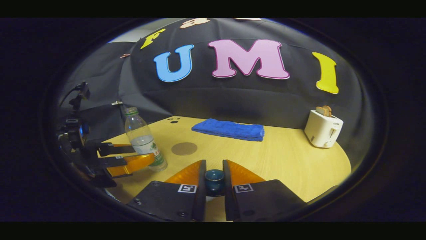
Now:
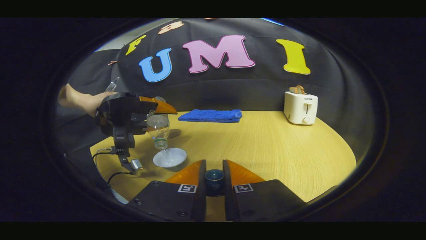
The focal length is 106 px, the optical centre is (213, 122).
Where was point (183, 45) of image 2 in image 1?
[210, 43]
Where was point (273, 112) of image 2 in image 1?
[293, 130]
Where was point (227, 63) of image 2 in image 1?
[258, 71]
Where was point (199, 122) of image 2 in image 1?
[217, 135]
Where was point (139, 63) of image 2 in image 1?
[155, 59]
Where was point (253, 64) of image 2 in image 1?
[288, 76]
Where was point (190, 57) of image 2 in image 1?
[216, 58]
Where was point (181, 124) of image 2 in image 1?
[197, 136]
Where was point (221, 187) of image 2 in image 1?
on the gripper
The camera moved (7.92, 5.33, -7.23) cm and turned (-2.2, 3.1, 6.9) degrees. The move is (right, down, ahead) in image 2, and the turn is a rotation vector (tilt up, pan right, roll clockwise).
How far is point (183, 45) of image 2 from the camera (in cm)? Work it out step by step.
In image 1: (210, 43)
Lens distortion: too large to triangulate
Depth by eye: about 47.8 cm
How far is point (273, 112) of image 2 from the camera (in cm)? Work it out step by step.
In image 1: (293, 130)
Lens distortion: too large to triangulate
Depth by eye: about 59.5 cm
